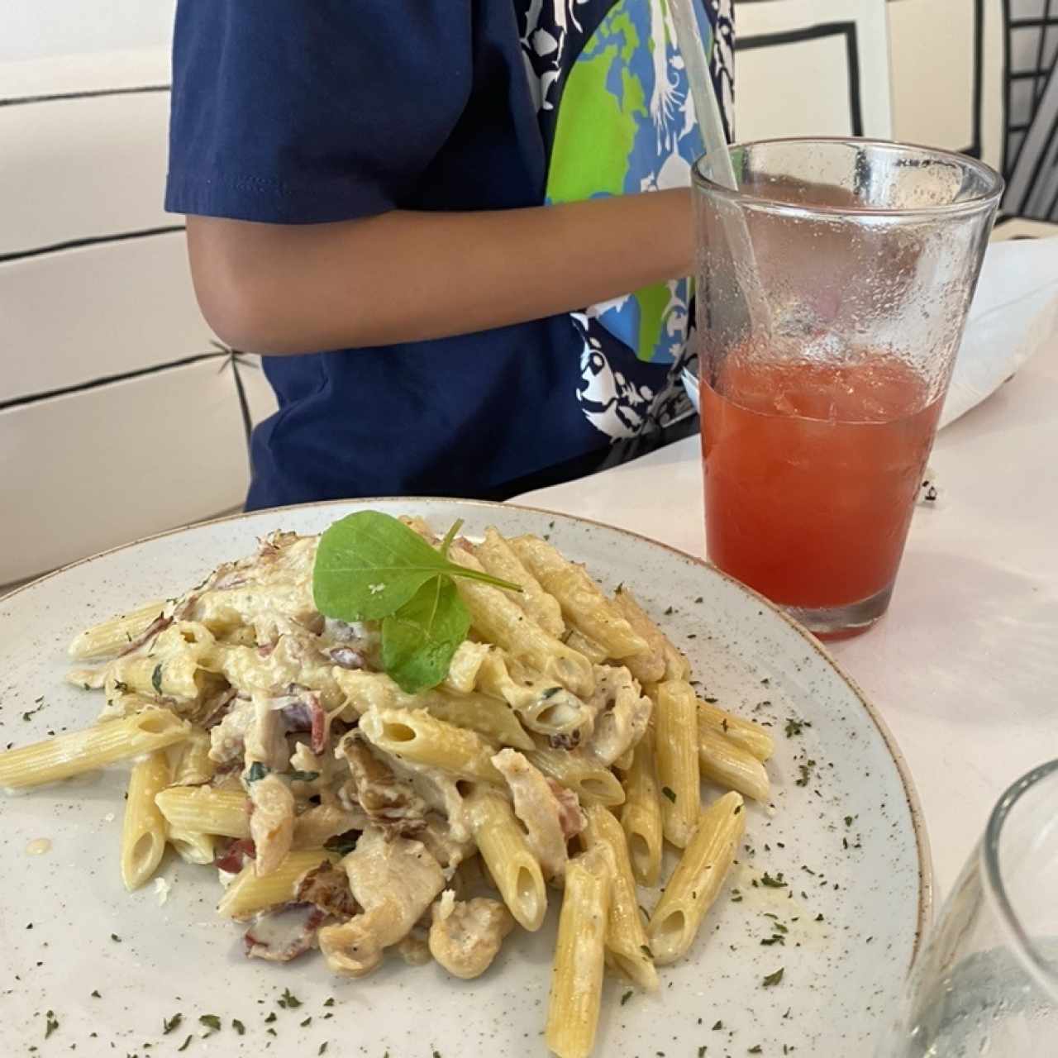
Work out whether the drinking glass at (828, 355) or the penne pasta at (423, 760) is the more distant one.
the drinking glass

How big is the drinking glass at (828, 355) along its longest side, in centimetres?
14.7 centimetres

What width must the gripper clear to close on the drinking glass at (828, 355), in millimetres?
78 millimetres

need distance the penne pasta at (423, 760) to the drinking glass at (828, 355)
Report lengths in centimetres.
18.5 centimetres

